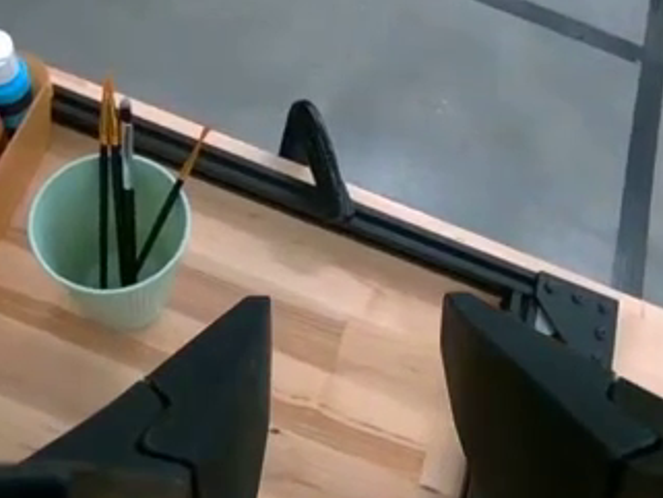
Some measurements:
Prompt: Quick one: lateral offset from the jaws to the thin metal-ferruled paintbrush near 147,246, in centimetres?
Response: 10.1 cm left

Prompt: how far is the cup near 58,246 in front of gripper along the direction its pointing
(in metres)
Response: ~0.246 m

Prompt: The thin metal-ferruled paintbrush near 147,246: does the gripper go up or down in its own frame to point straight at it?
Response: down

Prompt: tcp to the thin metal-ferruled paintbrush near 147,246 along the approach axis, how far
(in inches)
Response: ~10.0 in

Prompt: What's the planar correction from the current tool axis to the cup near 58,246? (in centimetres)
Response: 14.9 cm left; 10.0 cm down

